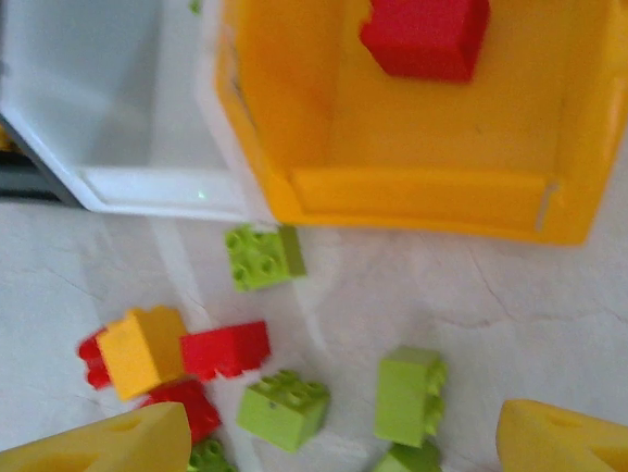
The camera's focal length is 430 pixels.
Q: How far must the jaws travel forward to reach the level of the red lego?
A: approximately 0.110 metres
Q: Relative to the gripper, where exactly is the orange container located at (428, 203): left/right, above/below, ahead/behind?
A: right by 0.032 metres, up by 0.023 metres and forward by 0.080 metres
Q: Is the red lego on the left or right of the gripper as seen in the photo?
A: right
Q: The red lego - up or down from the gripper axis in the wrist image?
A: up
